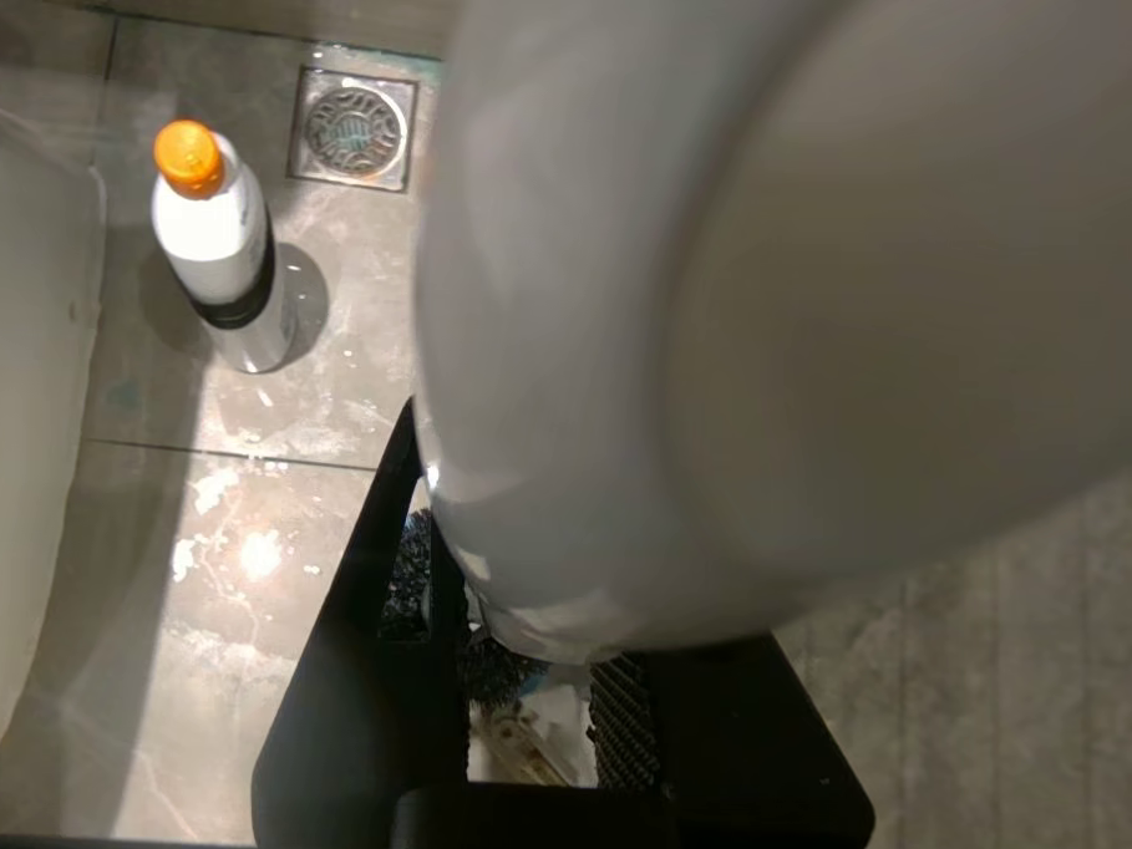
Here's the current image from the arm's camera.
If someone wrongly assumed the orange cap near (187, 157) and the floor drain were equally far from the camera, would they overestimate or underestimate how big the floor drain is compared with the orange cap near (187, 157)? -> underestimate
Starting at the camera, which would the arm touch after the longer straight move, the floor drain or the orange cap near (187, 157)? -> the floor drain
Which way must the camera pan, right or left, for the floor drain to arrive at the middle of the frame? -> left
